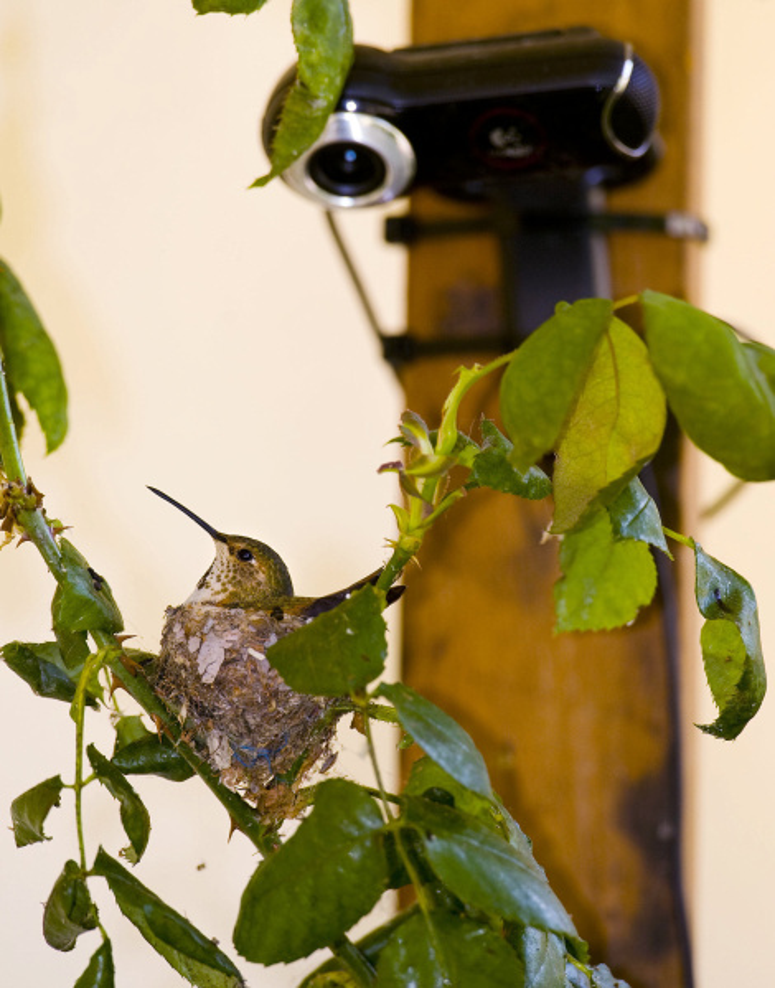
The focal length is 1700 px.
how far is the camera lens @ x=353, y=164 from the webcam @ x=480, y=121 in real life
Answer in inches.
Approximately 1.3 inches
closer one? the camera lens @ x=353, y=164 / the thorny stem @ x=188, y=752
The thorny stem
As seen in the photo, which lies farther from the camera: pixel x=663, y=739 or pixel x=756, y=188?
Pixel x=756, y=188
From the camera's point of view, is the webcam @ x=480, y=121 more than 7 inches away? Reply YES or NO.
YES
Pixel x=671, y=457 is how far from the camera (inches)?
Approximately 18.8 inches
I'd like the distance from the camera to pixel x=688, y=207. Answer in inches.
Approximately 18.7 inches
